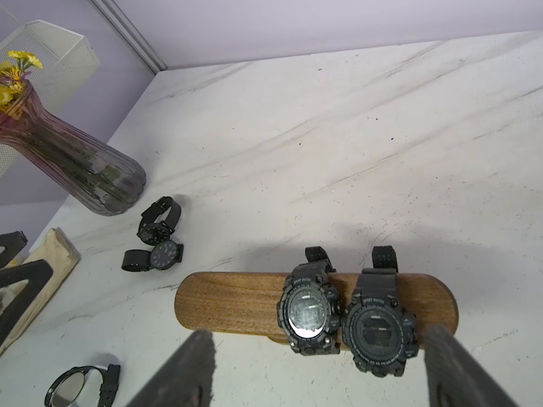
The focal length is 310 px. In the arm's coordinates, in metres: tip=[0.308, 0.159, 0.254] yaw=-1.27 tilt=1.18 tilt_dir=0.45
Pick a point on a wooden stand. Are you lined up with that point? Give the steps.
Wooden stand: pixel (226, 302)
Spot straight below the gripper: (411, 406)
Error right in the picture ≈ -0.143 m
Error up in the picture ≈ 0.068 m
Picture right, in the arm's axes = (cos(yaw), sin(yaw)) = (cos(-1.27), sin(-1.27)) = (0.296, -0.955)
Picture up, in the arm's axes = (-sin(yaw), cos(yaw)) = (0.955, 0.296)
Move = error right * picture right + error up * picture up = -0.143 * (0.296, -0.955) + 0.068 * (0.955, 0.296) = (0.023, 0.157) m
Target = tip + move = (0.308, 0.159) + (0.023, 0.157) = (0.331, 0.316) m
Distance to move = sqrt(0.023^2 + 0.157^2) = 0.159 m
Lined up (within 0.02 m)? 0.159 >= 0.02, so no
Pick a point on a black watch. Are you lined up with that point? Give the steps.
Black watch: pixel (155, 233)
Spot straight below the gripper: (411, 406)
Error right in the picture ≈ -0.328 m
Error up in the picture ≈ 0.195 m
Picture right, in the arm's axes = (cos(yaw), sin(yaw)) = (cos(-1.27), sin(-1.27)) = (0.296, -0.955)
Picture up, in the arm's axes = (-sin(yaw), cos(yaw)) = (0.955, 0.296)
Move = error right * picture right + error up * picture up = -0.328 * (0.296, -0.955) + 0.195 * (0.955, 0.296) = (0.089, 0.371) m
Target = tip + move = (0.308, 0.159) + (0.089, 0.371) = (0.397, 0.530) m
Distance to move = sqrt(0.089^2 + 0.371^2) = 0.382 m
Lined up (within 0.02 m)? 0.382 >= 0.02, so no
